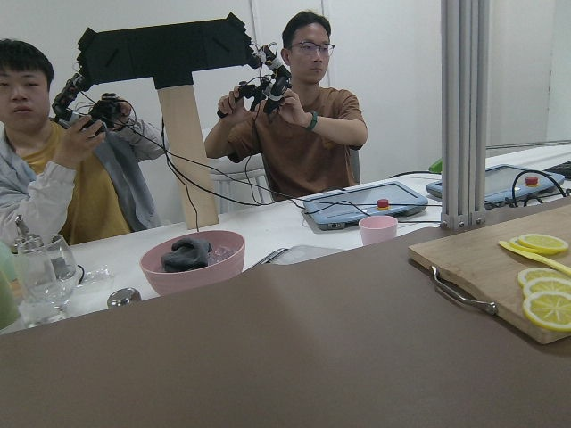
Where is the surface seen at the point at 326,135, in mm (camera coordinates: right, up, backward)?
(141, 277, -1427)

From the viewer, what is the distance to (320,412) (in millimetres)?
361

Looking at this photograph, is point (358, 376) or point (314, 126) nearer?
point (358, 376)

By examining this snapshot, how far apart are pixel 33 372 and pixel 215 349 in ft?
0.690

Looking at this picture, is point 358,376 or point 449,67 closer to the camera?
point 358,376

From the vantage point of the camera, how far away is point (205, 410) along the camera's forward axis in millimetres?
380

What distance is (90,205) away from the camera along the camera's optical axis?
4.712ft

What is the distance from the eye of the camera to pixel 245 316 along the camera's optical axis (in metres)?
0.522

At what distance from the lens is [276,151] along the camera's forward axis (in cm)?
166.2

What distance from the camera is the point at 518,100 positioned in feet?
7.839

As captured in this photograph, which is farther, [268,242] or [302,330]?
[268,242]

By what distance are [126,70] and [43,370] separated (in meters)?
0.807

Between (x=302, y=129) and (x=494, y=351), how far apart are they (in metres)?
1.298

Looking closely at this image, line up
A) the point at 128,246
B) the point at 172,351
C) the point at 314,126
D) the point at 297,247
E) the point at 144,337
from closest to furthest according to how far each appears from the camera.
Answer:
the point at 172,351
the point at 144,337
the point at 297,247
the point at 128,246
the point at 314,126

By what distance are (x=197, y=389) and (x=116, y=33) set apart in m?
0.925

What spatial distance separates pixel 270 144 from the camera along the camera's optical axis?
65.20 inches

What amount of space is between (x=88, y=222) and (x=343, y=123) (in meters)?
0.950

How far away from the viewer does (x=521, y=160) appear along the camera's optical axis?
4.532 feet

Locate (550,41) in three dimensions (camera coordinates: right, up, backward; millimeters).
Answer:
(1383, 915, -2151)

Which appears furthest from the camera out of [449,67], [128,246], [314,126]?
[314,126]

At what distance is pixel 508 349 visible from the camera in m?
0.401

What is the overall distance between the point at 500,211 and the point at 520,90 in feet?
6.722

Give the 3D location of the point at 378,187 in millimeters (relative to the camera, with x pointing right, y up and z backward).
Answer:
(277, 86, -1238)
